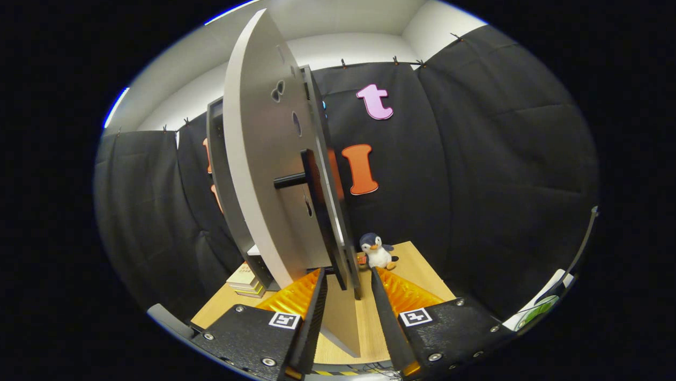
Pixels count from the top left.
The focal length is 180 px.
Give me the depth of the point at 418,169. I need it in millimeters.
914 millimeters.
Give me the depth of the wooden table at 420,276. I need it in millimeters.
557 millimeters.
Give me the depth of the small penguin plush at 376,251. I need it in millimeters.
678 millimeters.
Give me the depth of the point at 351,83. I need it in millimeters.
869 millimeters.
